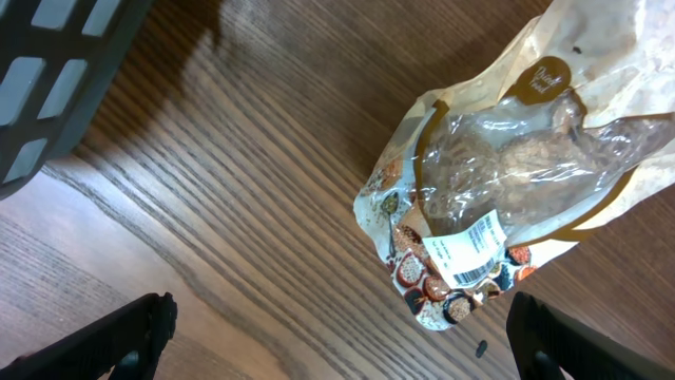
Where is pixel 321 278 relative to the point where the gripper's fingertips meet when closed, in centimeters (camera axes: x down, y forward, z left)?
(1.9, 11.1, 1.0)

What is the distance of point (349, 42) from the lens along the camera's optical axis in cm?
17.1

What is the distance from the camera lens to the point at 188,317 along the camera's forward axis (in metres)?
0.213

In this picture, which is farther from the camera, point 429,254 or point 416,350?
point 416,350

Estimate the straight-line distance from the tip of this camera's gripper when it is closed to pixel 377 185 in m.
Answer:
0.076

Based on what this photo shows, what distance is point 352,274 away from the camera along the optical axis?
206 millimetres

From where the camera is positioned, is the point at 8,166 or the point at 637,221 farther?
the point at 637,221

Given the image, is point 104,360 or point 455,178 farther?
point 455,178

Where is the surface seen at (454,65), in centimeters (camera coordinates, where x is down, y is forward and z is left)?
(-6.4, 17.5, -5.9)

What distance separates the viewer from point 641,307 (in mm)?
216

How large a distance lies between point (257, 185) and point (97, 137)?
0.293ft

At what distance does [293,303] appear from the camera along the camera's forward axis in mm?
211

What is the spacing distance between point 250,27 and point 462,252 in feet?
0.508

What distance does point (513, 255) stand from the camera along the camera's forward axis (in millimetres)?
200

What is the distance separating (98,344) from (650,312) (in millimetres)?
292

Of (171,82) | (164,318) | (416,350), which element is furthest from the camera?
(416,350)

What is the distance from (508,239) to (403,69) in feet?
0.353

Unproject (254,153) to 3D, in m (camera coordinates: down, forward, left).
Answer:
(-0.020, 0.186, 0.046)

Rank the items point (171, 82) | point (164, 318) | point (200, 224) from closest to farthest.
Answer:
point (164, 318) → point (171, 82) → point (200, 224)

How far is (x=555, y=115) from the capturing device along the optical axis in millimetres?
154

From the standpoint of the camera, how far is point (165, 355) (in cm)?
22.1

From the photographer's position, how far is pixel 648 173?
0.623 feet

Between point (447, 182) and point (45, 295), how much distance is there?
245 mm

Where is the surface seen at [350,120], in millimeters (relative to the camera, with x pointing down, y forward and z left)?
(-37, 182, -6)

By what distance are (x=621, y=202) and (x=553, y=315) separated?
0.542 feet

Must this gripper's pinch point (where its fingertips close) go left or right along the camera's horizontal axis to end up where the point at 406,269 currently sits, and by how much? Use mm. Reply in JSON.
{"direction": "right", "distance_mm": 38}

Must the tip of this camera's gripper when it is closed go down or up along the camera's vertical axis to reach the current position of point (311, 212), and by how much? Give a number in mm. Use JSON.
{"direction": "up", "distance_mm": 21}
